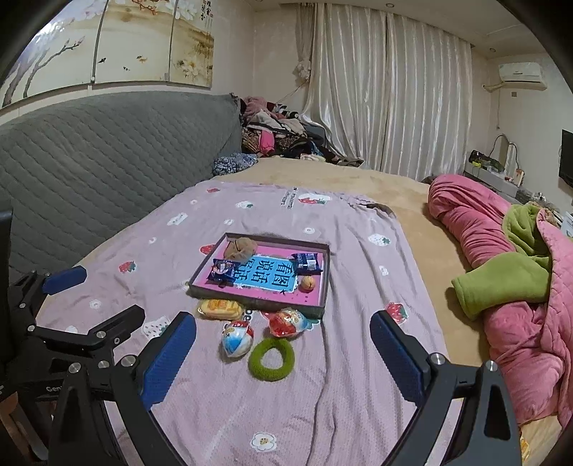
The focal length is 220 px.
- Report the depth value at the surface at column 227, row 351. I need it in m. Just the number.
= 0.317
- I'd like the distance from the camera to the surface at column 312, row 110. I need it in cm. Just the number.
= 227.2
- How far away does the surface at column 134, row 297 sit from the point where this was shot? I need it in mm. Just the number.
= 425
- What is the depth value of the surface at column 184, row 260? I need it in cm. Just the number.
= 56.2
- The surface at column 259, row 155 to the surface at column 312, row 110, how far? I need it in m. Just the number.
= 1.155
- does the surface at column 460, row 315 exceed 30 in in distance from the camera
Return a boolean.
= False
